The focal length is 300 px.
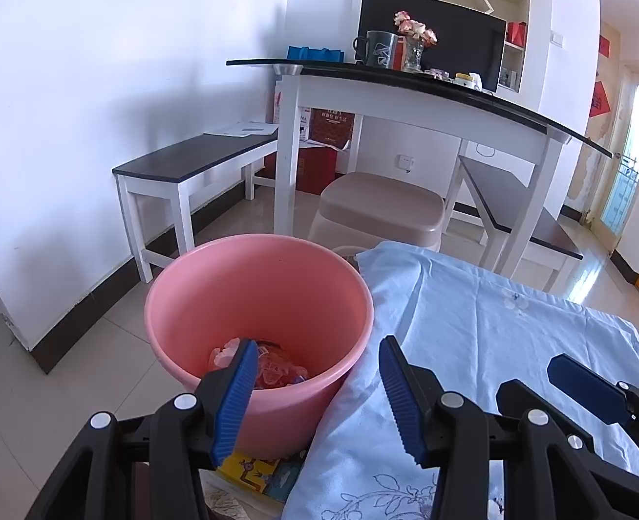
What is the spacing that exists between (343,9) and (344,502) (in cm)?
203.8

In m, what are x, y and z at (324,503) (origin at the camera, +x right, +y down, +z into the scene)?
(0.003, 0.168, 0.159)

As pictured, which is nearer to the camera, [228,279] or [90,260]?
[228,279]

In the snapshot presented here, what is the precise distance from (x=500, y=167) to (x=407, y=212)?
4.286 feet

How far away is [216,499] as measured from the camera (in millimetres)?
428

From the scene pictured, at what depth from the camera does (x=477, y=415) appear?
6.8 cm

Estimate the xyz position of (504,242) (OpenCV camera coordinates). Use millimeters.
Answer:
(492, -48, 693)

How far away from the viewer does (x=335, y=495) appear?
16.5 cm

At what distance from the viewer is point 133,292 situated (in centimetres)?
97.5

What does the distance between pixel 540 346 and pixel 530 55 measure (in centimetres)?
180.4

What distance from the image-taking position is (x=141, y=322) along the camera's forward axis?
87.0 cm

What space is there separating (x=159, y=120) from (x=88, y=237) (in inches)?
19.47

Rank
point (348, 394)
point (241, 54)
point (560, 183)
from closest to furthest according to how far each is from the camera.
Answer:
point (348, 394), point (241, 54), point (560, 183)

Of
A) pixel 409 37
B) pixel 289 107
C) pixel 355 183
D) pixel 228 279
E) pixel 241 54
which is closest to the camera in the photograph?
pixel 228 279

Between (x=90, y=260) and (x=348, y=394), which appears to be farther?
(x=90, y=260)

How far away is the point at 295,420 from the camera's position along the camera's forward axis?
0.255 metres

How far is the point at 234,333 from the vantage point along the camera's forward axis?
1.347 feet

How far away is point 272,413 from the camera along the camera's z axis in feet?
0.743

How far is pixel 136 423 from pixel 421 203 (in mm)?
696

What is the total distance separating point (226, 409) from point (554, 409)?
12.2 cm

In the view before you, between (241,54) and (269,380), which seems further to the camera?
(241,54)

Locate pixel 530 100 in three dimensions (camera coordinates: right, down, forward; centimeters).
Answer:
(124.2, -95.3, 127.1)

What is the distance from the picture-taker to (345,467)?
0.603 ft
